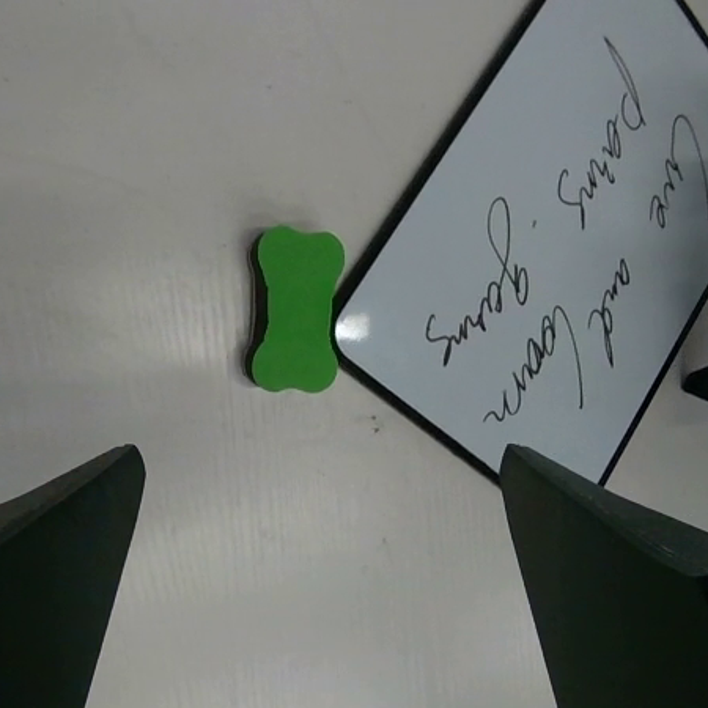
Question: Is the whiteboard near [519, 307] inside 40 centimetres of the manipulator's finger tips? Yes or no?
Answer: yes

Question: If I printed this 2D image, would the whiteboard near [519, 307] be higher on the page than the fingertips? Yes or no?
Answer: Yes.

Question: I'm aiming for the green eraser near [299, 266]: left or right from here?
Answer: Should be left.

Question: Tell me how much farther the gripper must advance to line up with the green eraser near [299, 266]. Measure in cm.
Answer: Roughly 13.1 centimetres ahead of the tips.

